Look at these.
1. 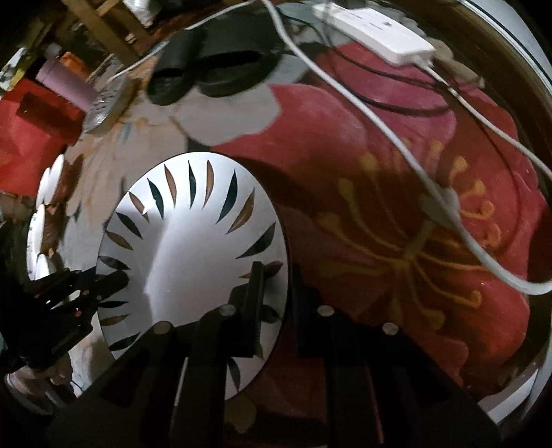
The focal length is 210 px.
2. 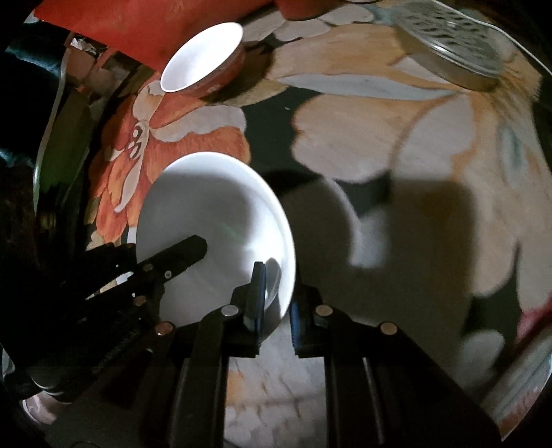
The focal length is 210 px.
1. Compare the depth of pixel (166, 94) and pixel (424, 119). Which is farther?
Pixel (166, 94).
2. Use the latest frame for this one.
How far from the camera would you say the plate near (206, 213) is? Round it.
0.14m.
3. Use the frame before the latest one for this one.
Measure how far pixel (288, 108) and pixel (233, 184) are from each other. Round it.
0.10m.
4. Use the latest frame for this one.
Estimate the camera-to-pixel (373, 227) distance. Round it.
0.14m.
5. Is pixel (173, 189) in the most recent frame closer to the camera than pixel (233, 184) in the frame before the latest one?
Yep.
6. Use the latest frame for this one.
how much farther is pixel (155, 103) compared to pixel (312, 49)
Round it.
0.08m.
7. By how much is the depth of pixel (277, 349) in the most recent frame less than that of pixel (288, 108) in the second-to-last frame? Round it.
0.04m.
